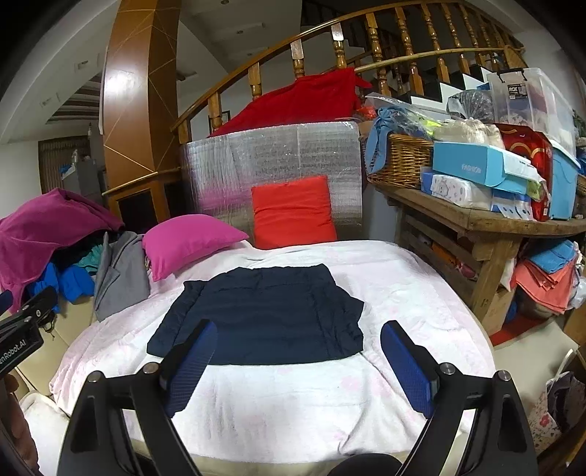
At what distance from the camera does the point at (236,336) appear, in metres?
About 0.441 m.
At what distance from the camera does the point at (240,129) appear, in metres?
About 1.048 m.
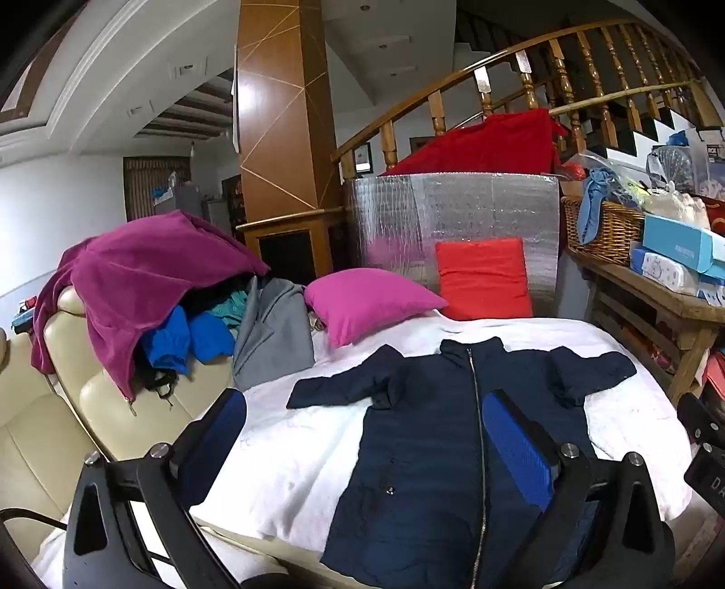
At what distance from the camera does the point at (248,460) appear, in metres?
About 0.485 m.
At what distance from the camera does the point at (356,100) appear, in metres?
About 3.479 m.
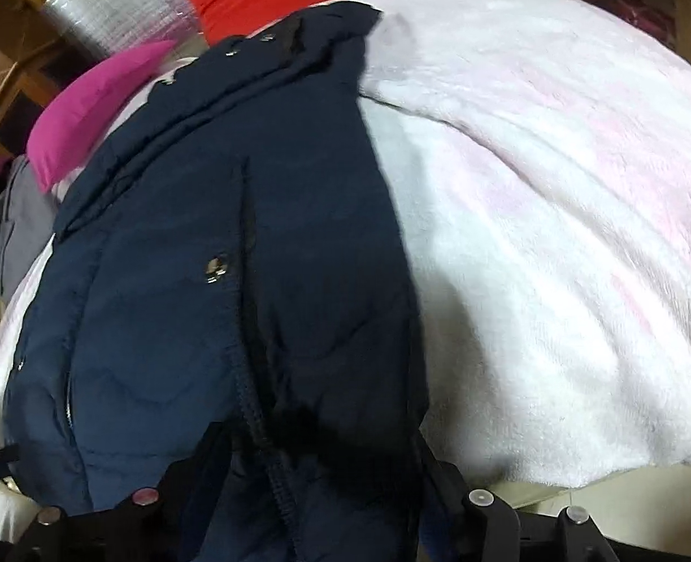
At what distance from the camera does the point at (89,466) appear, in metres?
About 0.136 m.
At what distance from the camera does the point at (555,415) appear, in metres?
About 0.086 m.
